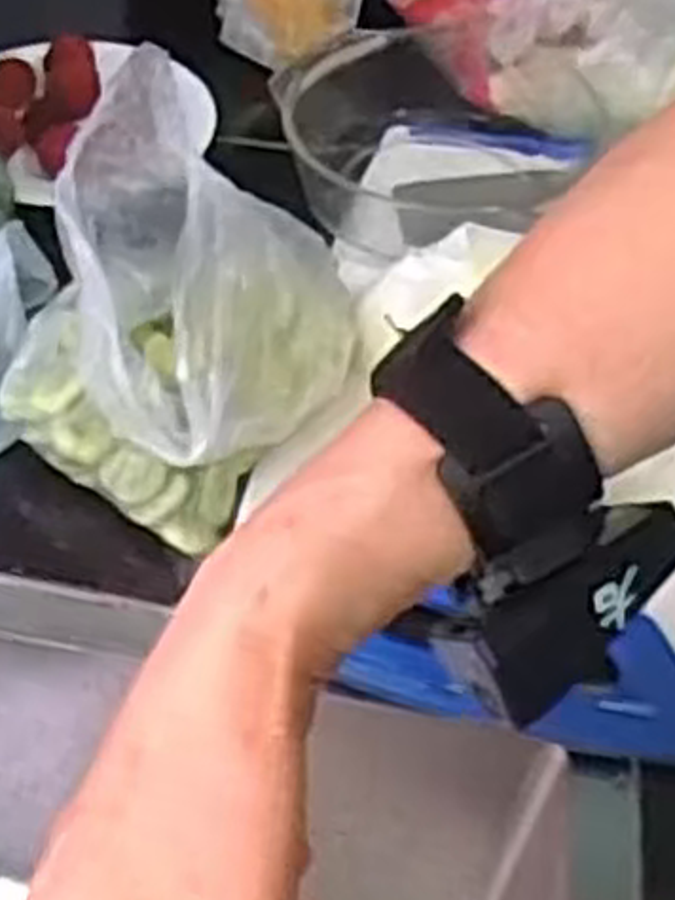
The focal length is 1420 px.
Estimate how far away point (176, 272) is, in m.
0.515
